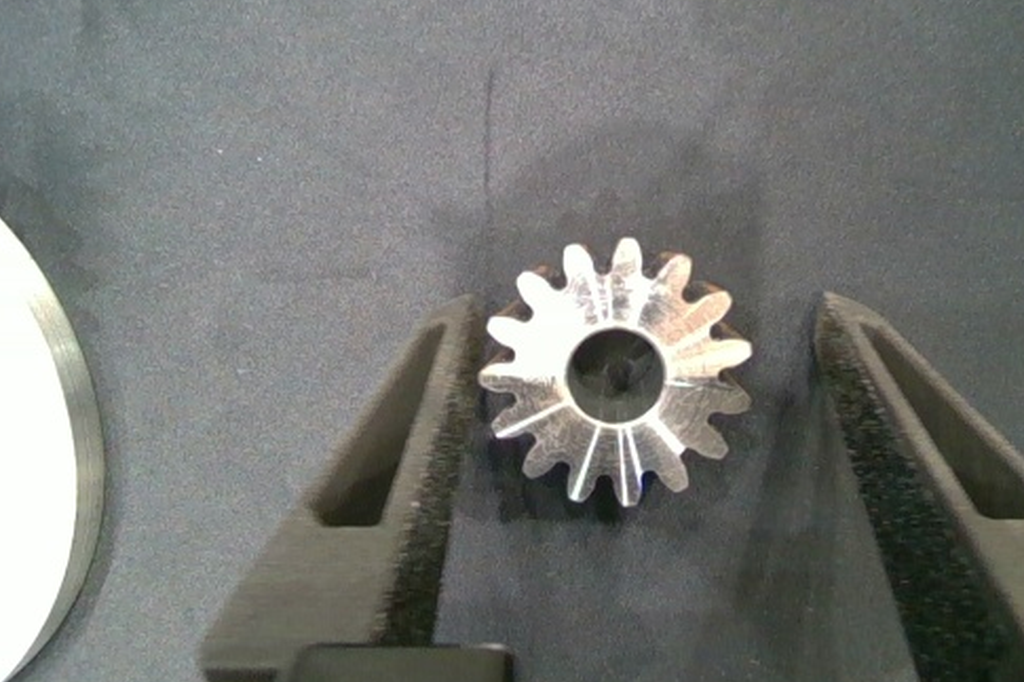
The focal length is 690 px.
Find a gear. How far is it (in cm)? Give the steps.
Position in the image: (619, 387)
Edges: (486, 367), (727, 376)
Span in pixels = √((727 − 486)² + (376 − 367)²) = 241 px
True span ≈ 3.7 cm
Depth = focal length × true span ÷ span in pixels = 690 × 3.7 ÷ 241 = 10.6 cm
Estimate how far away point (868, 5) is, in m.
0.118
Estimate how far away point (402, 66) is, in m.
0.123
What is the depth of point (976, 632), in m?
0.072
